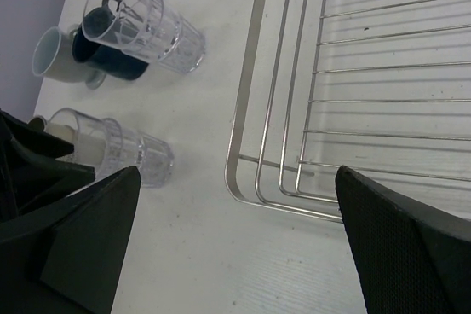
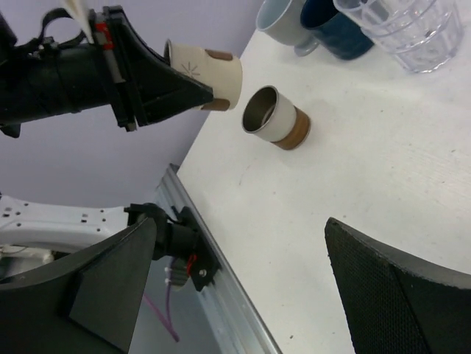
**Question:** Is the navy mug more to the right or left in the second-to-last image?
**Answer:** left

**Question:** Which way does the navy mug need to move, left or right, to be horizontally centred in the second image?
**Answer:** left

